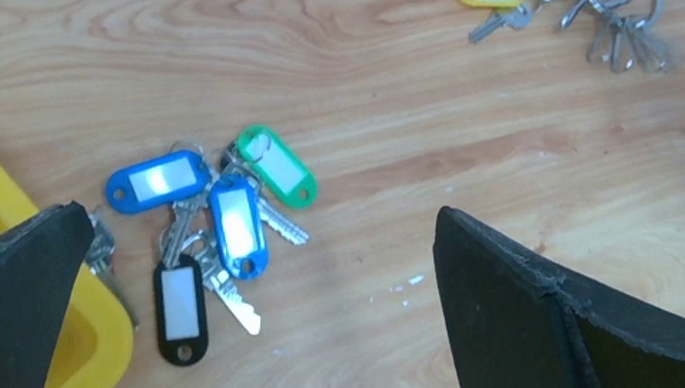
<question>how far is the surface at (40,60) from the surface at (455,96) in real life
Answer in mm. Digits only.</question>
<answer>224</answer>
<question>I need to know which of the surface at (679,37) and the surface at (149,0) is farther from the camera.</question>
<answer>surface at (679,37)</answer>
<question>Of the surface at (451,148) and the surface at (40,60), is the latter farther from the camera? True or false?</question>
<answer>false</answer>
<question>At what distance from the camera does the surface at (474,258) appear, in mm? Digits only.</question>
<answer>126</answer>
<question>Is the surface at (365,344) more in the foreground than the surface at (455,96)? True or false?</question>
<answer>true</answer>
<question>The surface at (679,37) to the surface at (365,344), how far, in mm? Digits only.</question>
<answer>321</answer>
